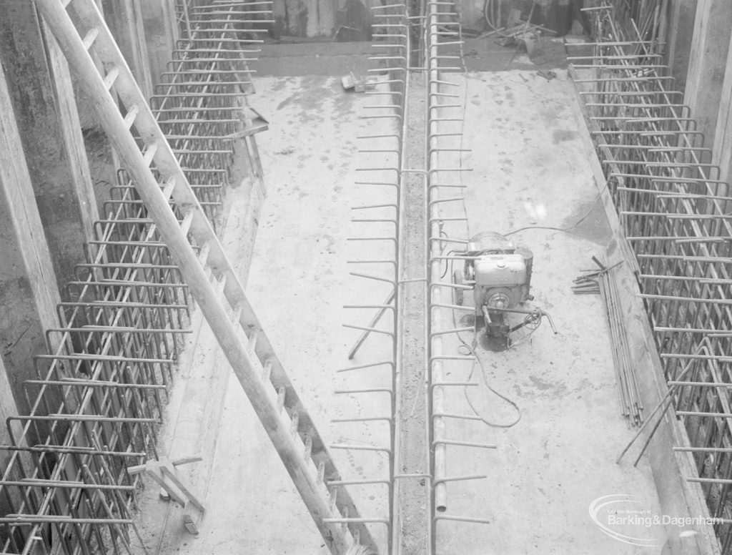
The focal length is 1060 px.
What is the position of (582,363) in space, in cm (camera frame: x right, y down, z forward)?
(220, 88, 1073)

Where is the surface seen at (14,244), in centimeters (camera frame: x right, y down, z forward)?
(-277, -26, 834)

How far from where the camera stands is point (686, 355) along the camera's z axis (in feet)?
27.0

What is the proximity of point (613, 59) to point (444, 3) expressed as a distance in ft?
8.23

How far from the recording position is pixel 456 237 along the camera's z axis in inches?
500

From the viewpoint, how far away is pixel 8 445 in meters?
7.88

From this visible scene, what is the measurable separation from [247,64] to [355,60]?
1.75 m

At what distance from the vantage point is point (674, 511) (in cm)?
891

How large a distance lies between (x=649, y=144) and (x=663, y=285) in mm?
2044

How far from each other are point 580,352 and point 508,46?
8059 mm

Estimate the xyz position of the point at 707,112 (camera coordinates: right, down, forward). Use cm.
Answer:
(395, -191, 1221)

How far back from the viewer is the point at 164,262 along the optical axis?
435 inches

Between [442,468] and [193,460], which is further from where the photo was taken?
[193,460]

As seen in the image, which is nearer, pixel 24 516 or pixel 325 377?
pixel 24 516

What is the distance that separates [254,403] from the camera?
285 inches

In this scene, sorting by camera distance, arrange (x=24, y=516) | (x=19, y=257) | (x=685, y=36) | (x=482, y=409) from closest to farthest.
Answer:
(x=24, y=516) < (x=19, y=257) < (x=482, y=409) < (x=685, y=36)

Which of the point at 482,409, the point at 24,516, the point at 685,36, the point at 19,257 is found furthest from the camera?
the point at 685,36

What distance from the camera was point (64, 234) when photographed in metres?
9.95

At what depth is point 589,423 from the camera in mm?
10023

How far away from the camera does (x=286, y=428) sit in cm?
748

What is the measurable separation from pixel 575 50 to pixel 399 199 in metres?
8.16

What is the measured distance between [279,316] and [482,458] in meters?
2.98
